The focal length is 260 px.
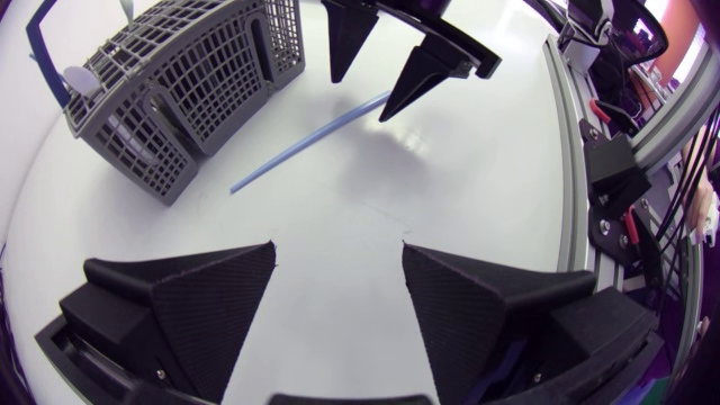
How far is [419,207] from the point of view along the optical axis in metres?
0.196

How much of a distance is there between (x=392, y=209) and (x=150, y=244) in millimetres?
215

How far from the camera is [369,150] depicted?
0.716ft

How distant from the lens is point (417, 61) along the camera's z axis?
0.509 ft

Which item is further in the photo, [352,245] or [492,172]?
[492,172]

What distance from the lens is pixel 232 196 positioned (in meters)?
0.196

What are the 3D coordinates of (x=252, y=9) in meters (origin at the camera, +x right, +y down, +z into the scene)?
(-0.076, -0.136, 0.155)

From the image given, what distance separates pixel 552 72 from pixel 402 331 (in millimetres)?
438

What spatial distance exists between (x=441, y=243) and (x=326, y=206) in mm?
93

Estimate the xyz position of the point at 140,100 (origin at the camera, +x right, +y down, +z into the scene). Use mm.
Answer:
(-135, -54, 117)

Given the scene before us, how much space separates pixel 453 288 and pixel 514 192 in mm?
191

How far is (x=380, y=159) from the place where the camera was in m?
0.215

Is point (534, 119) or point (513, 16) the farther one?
point (513, 16)

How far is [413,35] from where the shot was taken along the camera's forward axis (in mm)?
311

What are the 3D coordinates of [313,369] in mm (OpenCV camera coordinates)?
(-25, 127, 139)

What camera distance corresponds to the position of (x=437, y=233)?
186mm

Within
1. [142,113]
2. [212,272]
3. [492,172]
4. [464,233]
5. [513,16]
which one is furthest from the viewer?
[513,16]

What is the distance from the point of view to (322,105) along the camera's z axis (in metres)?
0.241

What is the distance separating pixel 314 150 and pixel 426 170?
98 millimetres

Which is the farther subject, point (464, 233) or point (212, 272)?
point (464, 233)

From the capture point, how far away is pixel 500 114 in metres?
0.248

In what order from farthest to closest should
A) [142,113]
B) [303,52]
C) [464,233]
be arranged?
[303,52] → [464,233] → [142,113]

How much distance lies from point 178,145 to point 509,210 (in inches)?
11.19
